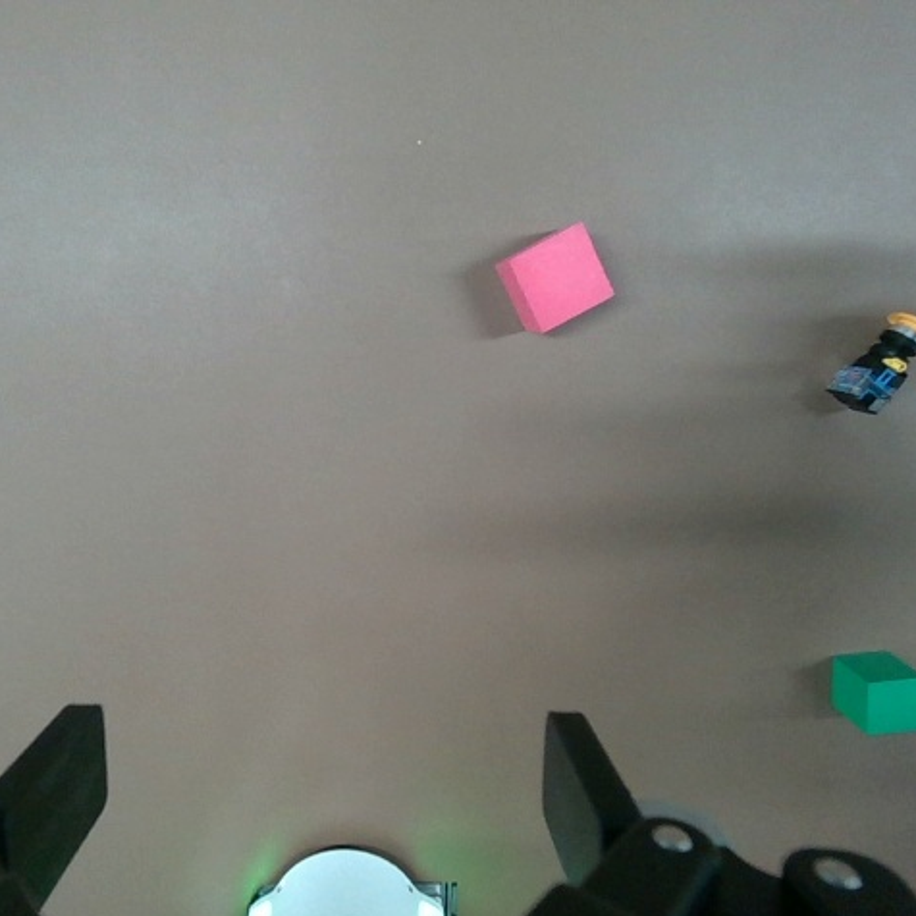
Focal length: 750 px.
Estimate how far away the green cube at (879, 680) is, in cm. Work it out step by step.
Actual span ≈ 7.0 cm
Edges: (879, 652), (879, 733)
Span in pixels = 733 − 652 = 81 px
Depth = focal length × actual span / span in pixels = 750 × 7.0 / 81 = 64.8 cm
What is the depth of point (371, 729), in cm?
68.8
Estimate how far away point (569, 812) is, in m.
0.133
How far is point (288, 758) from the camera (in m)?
0.695
